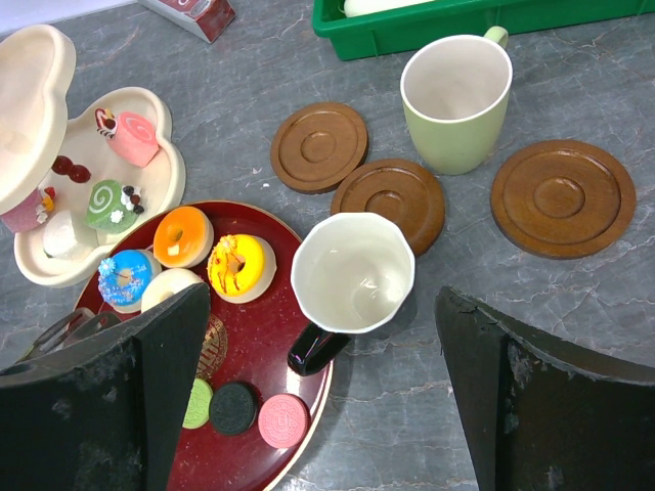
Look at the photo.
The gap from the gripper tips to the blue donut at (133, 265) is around 0.337 meters.
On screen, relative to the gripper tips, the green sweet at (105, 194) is higher.
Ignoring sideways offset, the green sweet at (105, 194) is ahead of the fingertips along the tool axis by 0.261 meters.
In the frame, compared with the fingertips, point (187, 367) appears lower.
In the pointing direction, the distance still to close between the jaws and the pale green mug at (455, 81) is 0.250 meters.
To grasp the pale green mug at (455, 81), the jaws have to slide right.
